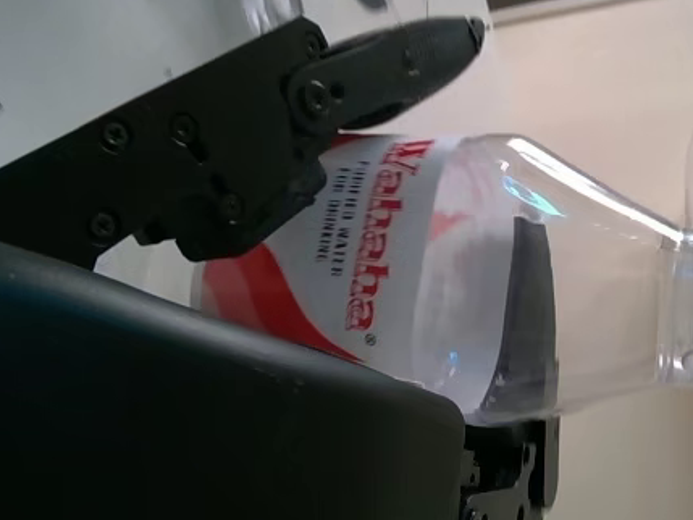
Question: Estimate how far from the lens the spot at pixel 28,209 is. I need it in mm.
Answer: 74 mm.

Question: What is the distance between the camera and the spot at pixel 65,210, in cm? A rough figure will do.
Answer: 8 cm.

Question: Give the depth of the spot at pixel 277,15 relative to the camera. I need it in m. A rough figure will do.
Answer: 0.35 m.

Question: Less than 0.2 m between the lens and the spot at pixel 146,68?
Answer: No.

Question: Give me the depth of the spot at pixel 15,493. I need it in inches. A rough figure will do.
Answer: 2 in.

